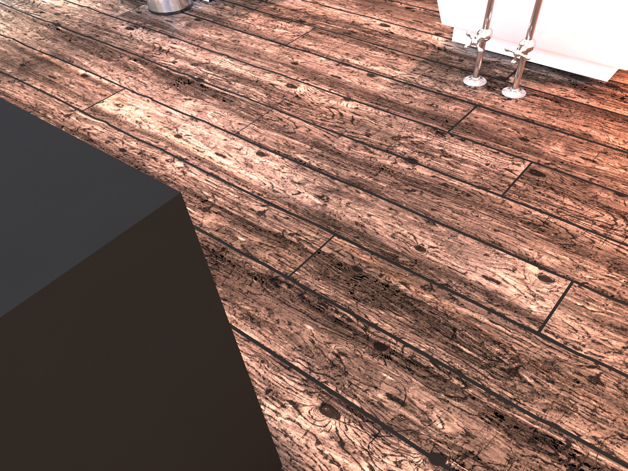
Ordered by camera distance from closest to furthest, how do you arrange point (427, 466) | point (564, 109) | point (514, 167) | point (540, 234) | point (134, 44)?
point (427, 466), point (540, 234), point (514, 167), point (564, 109), point (134, 44)

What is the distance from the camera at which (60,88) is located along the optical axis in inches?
87.5

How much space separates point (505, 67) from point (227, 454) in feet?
6.22

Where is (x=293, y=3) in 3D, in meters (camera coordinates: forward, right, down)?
(2.68, -0.10, -1.25)

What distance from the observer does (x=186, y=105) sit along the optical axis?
6.83 feet

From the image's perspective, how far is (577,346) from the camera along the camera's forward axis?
1.27 m

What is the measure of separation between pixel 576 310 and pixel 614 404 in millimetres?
247

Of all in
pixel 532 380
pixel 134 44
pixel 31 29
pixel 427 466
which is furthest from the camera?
pixel 31 29

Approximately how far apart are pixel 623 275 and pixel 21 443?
1.41 metres

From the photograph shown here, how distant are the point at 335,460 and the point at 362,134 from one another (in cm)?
114

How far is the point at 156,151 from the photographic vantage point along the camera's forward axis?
6.17 feet

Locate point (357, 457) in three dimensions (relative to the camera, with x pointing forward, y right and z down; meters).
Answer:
(1.14, 0.09, 0.42)

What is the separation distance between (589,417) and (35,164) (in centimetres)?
115

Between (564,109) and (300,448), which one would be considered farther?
(564,109)

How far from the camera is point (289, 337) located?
1.33 metres

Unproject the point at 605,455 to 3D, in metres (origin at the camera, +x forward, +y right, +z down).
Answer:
(1.11, 0.59, 0.40)

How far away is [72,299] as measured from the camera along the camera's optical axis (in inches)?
16.8

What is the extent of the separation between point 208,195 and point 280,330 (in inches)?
22.6

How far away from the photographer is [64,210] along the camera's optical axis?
0.45 metres

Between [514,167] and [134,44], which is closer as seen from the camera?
[514,167]

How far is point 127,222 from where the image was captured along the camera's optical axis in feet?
1.44

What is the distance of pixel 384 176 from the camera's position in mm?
1723

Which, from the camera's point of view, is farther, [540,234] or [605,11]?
[605,11]
